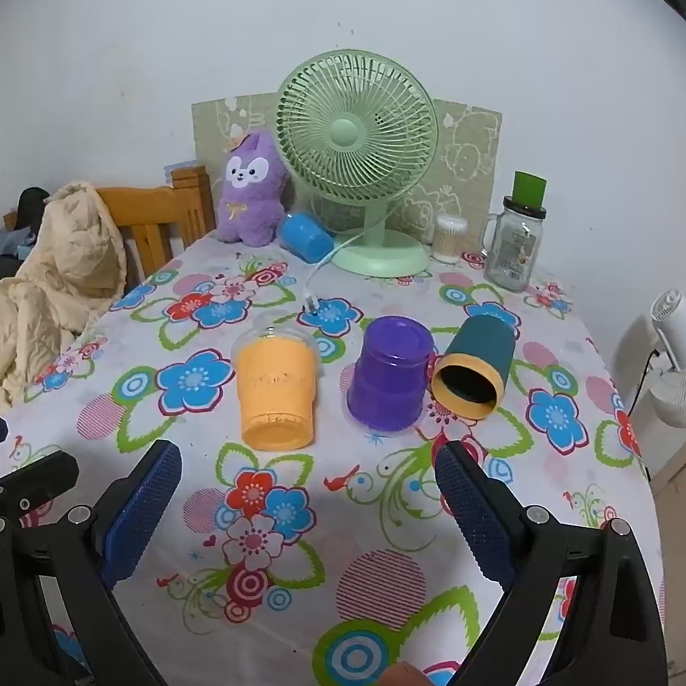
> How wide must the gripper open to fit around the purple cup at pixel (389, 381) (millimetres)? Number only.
57
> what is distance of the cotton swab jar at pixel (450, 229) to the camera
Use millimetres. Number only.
491
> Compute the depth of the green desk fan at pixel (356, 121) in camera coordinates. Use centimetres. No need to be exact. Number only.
32
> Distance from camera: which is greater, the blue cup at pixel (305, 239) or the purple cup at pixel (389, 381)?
blue cup
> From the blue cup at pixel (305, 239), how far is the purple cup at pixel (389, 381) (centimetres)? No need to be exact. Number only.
33
